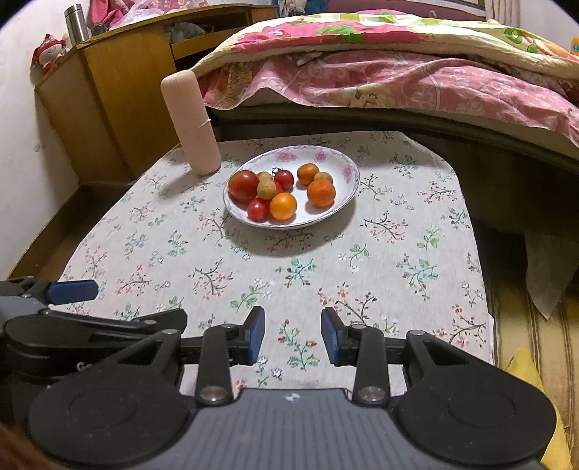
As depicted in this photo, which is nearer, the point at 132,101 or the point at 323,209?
the point at 323,209

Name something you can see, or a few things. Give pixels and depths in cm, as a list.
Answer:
- large red tomato (243, 185): 33.6 cm
- tall pink ribbed cylinder (191, 123): 37.2 cm
- wooden cabinet (119, 90): 59.2 cm
- white floral plate (344, 163): 36.5 cm

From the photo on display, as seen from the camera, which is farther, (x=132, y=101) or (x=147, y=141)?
(x=147, y=141)

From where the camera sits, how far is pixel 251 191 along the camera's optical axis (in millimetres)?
339

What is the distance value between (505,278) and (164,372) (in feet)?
2.442

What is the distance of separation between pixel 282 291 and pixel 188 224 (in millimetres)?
188

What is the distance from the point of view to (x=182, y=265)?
1.059 ft

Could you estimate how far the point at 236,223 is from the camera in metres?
0.359

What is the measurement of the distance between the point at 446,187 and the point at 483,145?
0.124m

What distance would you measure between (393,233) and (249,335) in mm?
254

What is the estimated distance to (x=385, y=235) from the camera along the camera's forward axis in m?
0.307

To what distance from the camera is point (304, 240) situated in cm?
32.0

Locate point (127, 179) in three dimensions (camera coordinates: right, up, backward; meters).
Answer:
(-0.562, 0.244, -0.771)

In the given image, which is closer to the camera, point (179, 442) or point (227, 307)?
point (179, 442)

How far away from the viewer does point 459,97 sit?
29.9cm

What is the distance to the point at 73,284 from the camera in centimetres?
17.3

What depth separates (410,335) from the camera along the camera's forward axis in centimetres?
8.5

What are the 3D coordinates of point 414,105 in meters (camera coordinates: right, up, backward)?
(0.184, 0.219, -0.333)
